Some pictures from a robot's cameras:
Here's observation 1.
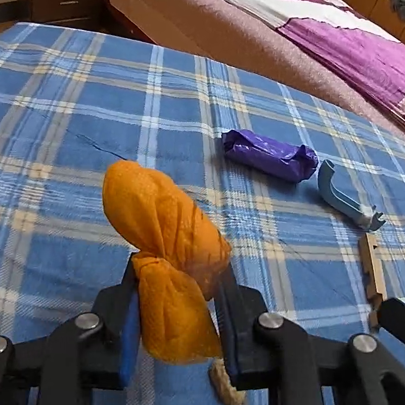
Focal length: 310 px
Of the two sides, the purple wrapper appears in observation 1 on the right.
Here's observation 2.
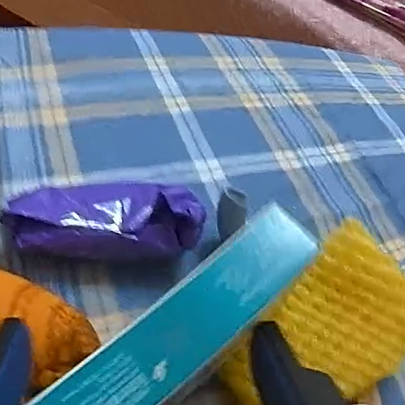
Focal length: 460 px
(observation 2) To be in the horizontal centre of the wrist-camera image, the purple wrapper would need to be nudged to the right.
